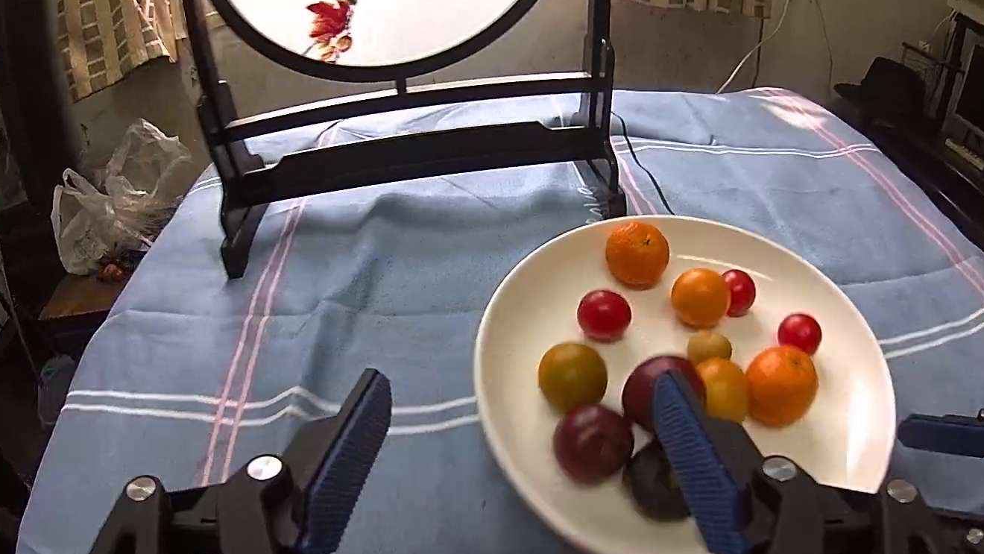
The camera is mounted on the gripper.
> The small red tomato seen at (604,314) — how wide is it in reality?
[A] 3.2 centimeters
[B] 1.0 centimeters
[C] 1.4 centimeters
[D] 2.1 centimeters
A
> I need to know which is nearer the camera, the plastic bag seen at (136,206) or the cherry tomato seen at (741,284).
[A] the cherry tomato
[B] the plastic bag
A
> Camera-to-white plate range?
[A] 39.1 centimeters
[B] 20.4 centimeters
B
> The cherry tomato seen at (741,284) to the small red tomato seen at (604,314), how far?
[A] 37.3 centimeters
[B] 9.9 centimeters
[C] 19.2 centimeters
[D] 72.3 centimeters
B
